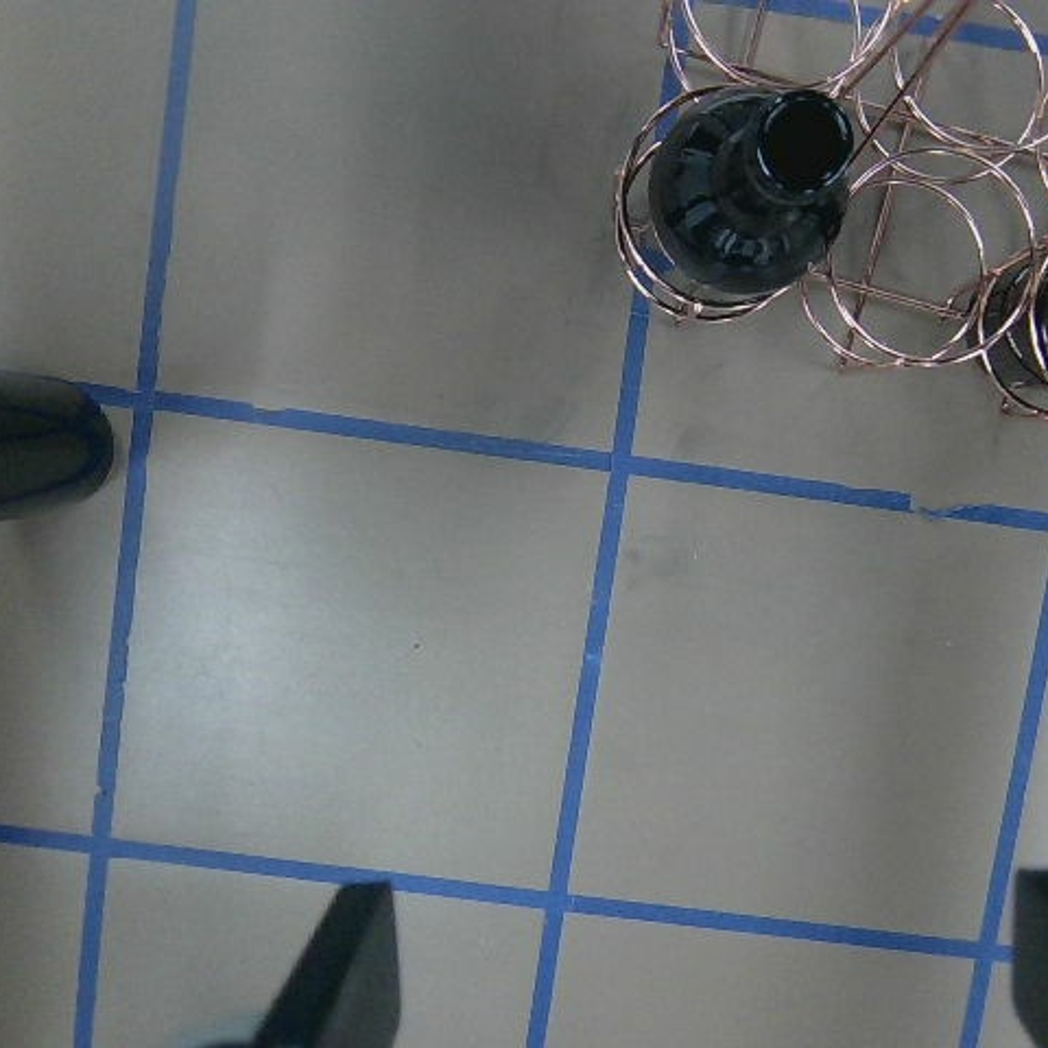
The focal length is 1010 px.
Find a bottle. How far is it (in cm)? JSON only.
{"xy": [752, 175], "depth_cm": 27.3}
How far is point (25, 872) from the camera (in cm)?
53.6
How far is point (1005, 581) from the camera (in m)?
0.536
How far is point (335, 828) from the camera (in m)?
0.539
